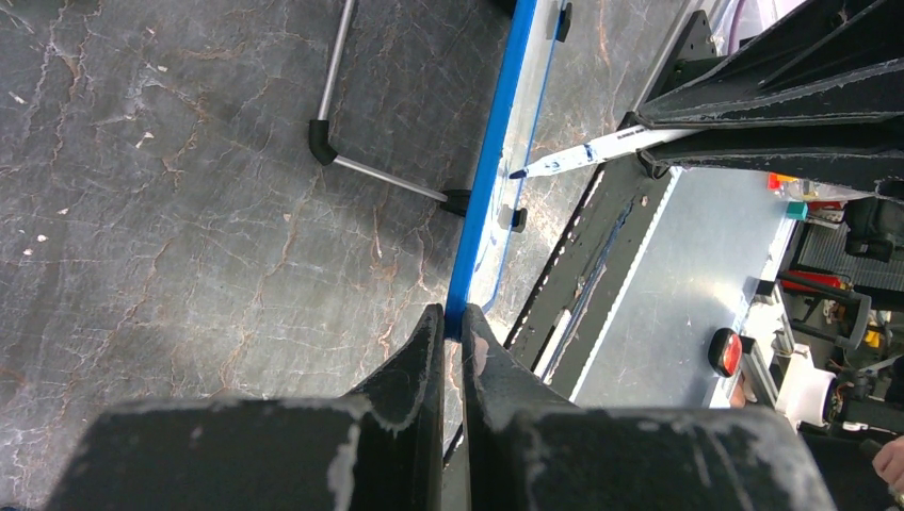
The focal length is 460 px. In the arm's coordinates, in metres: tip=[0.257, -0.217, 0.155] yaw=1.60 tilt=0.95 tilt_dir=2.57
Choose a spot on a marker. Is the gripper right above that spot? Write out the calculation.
Marker: at (623, 143)
Spot straight below the gripper: (294, 261)
Offset right in the image: about 0.078 m
Offset up in the image: about 0.058 m
Image right, in the arm's axes = (cos(yaw), sin(yaw)) = (cos(1.60), sin(1.60)) = (-0.029, 1.000)
Image up, in the arm's axes = (-sin(yaw), cos(yaw)) = (-1.000, -0.029)
Move = offset right * image right + offset up * image up = 0.078 * (-0.029, 1.000) + 0.058 * (-1.000, -0.029) = (-0.060, 0.076) m
Target = tip + move = (0.257, -0.217) + (-0.060, 0.076) = (0.197, -0.141) m
Distance to move = sqrt((-0.060)^2 + 0.076^2) = 0.097 m
Lined up (within 0.02 m)? 0.097 >= 0.02, so no
